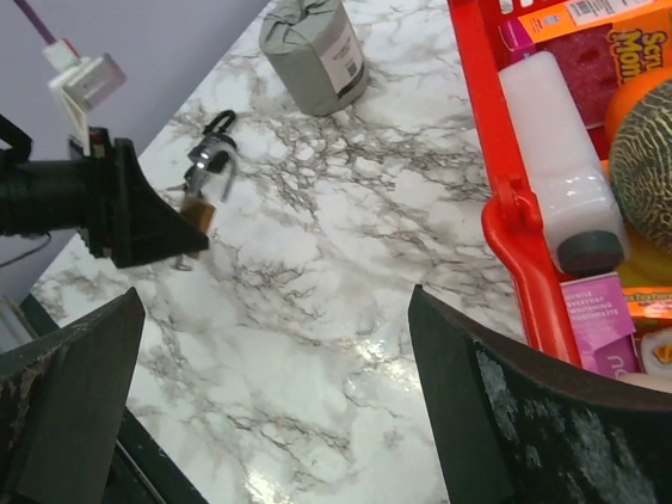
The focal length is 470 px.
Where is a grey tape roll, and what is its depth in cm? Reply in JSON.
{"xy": [309, 44], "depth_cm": 51.0}
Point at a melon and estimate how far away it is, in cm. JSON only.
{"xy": [641, 147], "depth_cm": 25.8}
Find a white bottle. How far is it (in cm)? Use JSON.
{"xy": [585, 235], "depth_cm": 28.4}
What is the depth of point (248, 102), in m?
0.69
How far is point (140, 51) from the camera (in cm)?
72.3
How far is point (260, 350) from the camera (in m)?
0.47
